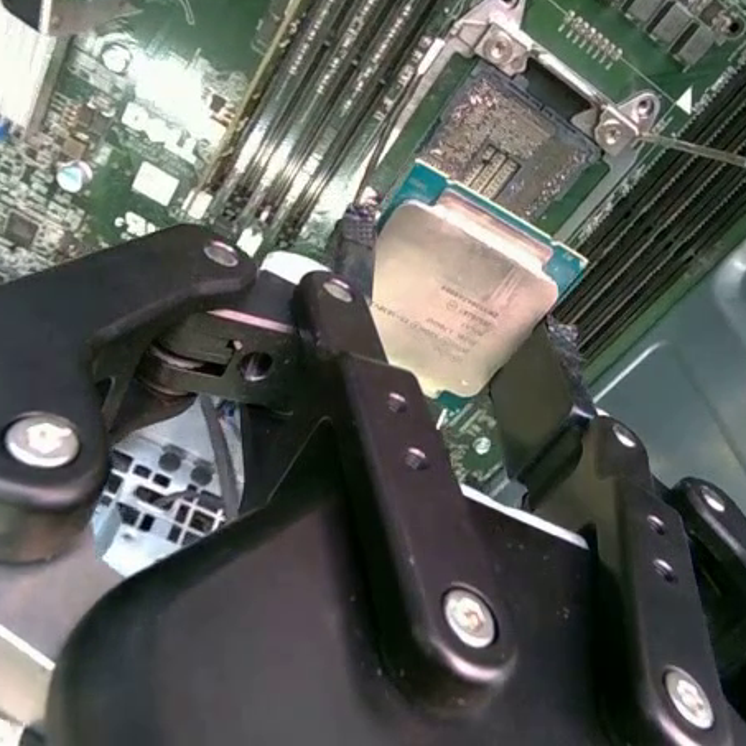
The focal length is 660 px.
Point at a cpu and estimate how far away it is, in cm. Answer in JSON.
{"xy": [463, 293], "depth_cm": 14.5}
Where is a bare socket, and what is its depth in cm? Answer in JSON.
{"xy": [517, 135], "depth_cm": 21.5}
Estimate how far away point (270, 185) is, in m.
0.225
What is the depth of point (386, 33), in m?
0.199
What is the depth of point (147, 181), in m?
0.230
